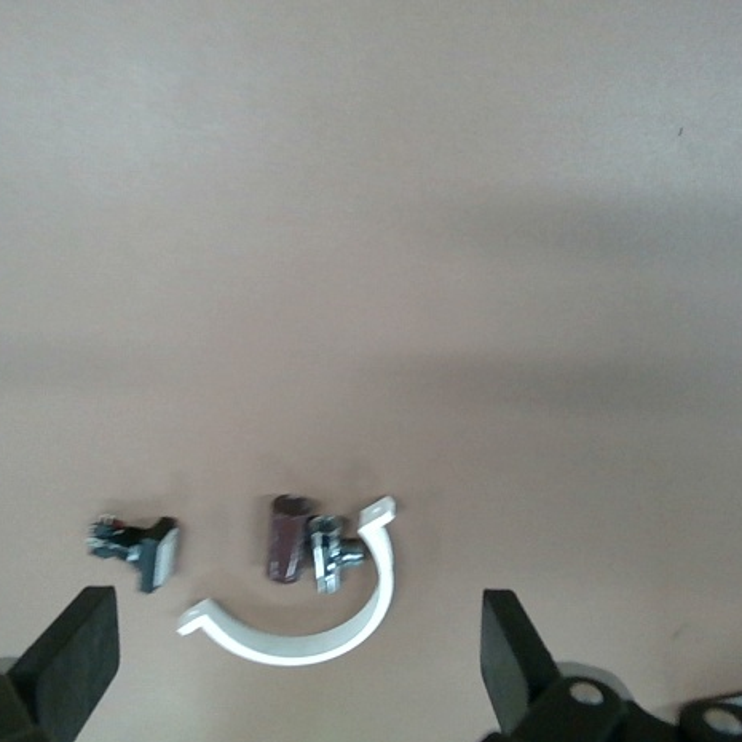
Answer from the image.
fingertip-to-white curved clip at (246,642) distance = 36.7 cm.
